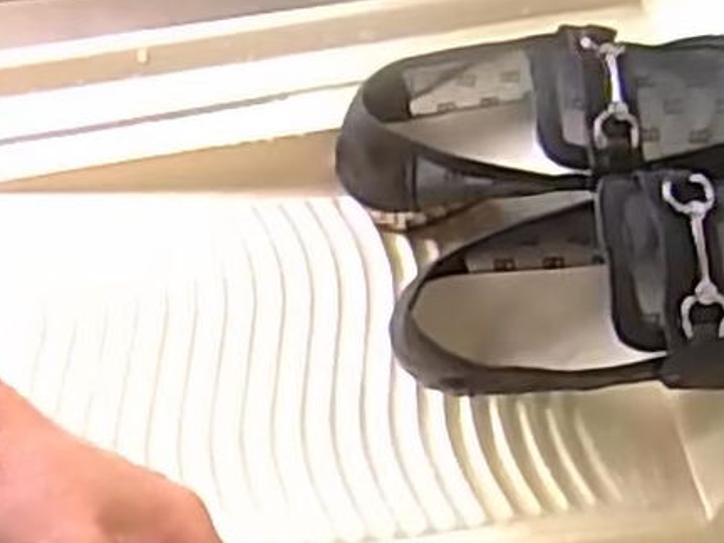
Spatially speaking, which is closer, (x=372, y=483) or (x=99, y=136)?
(x=372, y=483)

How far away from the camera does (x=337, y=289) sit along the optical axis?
1.968ft

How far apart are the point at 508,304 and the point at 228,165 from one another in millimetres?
170

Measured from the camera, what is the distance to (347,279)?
606mm

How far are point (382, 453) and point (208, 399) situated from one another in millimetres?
86

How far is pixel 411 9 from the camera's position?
0.635 m

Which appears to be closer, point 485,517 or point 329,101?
point 485,517

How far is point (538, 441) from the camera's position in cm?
56.9

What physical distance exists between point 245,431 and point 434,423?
90 millimetres

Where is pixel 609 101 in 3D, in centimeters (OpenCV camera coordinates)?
(11.3, -7.8, 53.6)

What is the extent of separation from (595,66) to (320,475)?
0.230m

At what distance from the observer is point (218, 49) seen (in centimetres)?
62.4

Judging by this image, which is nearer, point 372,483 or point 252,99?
point 372,483

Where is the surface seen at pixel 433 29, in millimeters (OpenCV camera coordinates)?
(39, -131, 637)

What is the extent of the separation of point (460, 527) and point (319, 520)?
0.216 ft

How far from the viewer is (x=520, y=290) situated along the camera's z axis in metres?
0.551

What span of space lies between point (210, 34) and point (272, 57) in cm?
3.5

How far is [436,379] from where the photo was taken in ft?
1.752

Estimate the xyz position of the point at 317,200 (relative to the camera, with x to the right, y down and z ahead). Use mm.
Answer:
(-24, -38, 624)

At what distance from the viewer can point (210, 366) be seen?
562 millimetres

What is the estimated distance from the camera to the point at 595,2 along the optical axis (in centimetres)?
64.7
